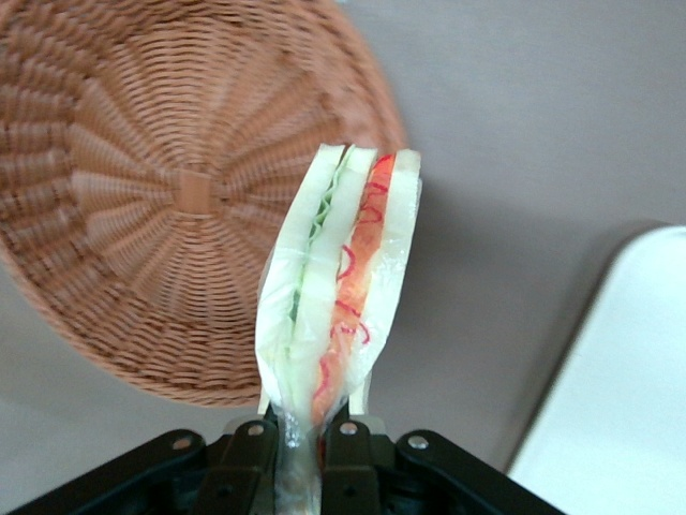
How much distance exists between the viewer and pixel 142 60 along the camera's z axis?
0.271 m

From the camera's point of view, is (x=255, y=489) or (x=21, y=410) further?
(x=21, y=410)

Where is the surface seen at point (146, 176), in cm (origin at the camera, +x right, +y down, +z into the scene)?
(-14.3, -6.2, 29.6)

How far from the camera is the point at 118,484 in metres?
0.093

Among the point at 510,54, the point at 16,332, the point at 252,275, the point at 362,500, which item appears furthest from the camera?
the point at 16,332

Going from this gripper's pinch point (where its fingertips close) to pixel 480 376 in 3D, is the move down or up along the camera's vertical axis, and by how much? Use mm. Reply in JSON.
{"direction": "down", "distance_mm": 32}

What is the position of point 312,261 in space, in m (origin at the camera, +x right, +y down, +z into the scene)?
(-0.013, -0.001, 0.157)

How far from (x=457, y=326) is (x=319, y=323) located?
180 mm

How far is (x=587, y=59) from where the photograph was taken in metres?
0.237

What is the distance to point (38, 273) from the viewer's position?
30.1 centimetres

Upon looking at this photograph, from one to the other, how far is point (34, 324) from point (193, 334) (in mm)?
170

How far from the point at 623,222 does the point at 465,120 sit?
0.118 m

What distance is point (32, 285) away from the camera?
29.7cm

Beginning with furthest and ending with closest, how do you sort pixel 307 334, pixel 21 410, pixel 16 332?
pixel 21 410
pixel 16 332
pixel 307 334

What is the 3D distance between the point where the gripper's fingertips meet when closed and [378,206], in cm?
8.0

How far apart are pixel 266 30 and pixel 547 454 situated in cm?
35.5

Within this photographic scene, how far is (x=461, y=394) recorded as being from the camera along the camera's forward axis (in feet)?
1.037

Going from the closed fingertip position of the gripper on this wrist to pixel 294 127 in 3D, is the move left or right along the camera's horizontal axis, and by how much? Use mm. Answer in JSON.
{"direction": "left", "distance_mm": 21}

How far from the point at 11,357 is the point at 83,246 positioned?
170 millimetres

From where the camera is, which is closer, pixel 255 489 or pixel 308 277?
pixel 255 489

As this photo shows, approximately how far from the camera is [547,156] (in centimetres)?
25.6

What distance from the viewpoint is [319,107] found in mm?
260

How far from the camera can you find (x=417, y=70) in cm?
25.5

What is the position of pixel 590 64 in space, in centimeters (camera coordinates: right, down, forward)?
(14.1, -11.4, 23.8)

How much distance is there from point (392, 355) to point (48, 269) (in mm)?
264

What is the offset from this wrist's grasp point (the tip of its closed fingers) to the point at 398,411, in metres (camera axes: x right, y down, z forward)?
(0.054, 0.066, 0.168)

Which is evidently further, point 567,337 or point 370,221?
point 567,337
